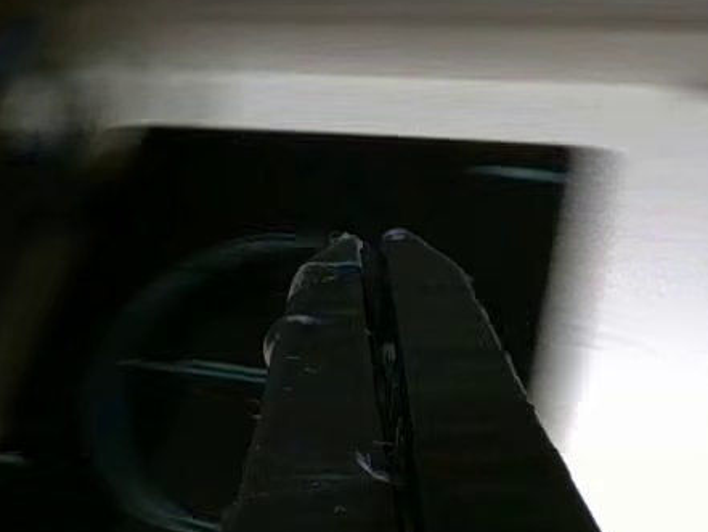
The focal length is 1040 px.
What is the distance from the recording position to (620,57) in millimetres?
562

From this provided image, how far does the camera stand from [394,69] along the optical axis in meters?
0.601

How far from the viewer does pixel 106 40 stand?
67.6cm

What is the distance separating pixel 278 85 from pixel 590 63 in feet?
0.589

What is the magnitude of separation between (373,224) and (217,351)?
0.106 metres

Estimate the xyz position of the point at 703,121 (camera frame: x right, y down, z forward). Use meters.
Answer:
(0.175, -0.072, 0.534)

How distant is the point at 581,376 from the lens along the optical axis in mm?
480

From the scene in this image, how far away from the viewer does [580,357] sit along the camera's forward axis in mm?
486

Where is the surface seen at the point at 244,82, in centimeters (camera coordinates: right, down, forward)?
(-6.7, -11.0, 62.9)

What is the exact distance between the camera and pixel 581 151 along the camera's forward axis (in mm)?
544

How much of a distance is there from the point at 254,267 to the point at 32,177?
0.129m

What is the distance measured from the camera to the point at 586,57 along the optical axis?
568 millimetres

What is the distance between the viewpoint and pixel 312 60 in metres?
0.621

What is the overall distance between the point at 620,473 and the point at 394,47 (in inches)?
11.10

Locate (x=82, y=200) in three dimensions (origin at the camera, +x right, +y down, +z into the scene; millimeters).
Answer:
(-161, -39, 606)

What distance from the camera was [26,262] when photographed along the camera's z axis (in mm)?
565

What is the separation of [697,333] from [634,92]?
0.142m

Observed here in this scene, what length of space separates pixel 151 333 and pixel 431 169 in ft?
0.572
